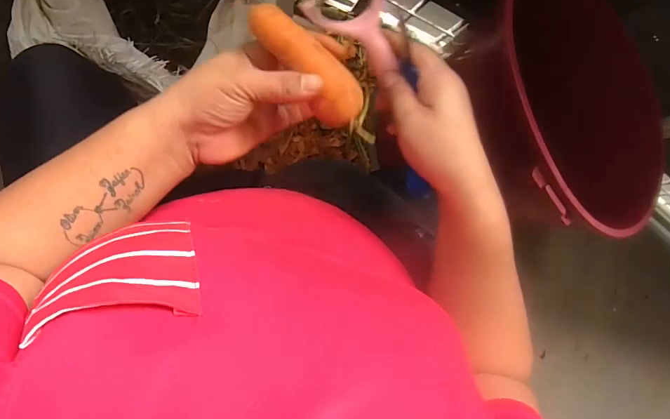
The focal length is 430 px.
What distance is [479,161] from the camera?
311 mm

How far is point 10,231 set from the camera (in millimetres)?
251

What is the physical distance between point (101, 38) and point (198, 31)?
228mm

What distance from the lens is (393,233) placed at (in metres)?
0.429

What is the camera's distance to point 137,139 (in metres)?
0.279

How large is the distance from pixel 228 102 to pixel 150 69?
0.333 m

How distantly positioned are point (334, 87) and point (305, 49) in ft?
0.107

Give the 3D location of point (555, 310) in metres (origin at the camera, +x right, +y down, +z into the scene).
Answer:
(0.705, 0.285, 1.192)

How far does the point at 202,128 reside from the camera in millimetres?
287

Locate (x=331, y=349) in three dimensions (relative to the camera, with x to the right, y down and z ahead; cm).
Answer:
(0.0, 7.4, 22.4)

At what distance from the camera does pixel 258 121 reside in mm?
331

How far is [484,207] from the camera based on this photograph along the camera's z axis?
0.314 metres

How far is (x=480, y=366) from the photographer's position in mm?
338

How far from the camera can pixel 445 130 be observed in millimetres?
303

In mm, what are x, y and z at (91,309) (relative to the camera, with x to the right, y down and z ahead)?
(-118, 49, 184)

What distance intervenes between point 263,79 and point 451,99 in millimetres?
138
